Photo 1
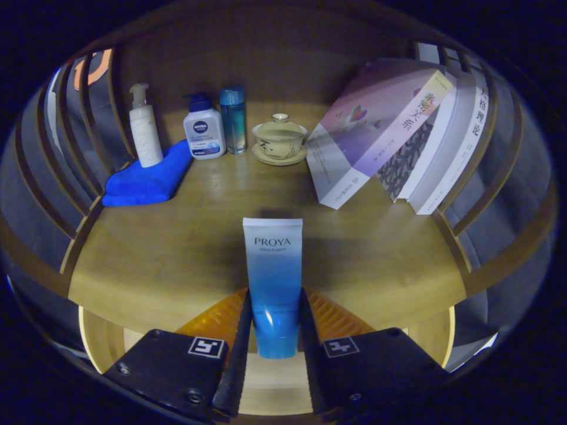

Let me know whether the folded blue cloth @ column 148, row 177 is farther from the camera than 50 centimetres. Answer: No
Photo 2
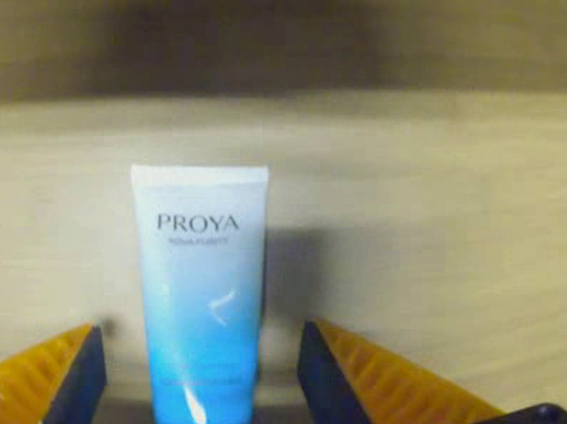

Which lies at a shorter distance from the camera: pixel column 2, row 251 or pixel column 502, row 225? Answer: pixel column 2, row 251
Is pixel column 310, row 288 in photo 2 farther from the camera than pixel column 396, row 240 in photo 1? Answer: No
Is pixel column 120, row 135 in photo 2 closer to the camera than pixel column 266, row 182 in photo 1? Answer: Yes
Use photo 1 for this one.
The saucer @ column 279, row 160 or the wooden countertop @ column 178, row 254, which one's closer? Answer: wooden countertop
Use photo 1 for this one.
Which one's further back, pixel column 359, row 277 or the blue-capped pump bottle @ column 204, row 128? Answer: blue-capped pump bottle @ column 204, row 128
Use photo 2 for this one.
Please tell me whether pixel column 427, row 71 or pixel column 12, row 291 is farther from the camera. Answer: pixel column 427, row 71
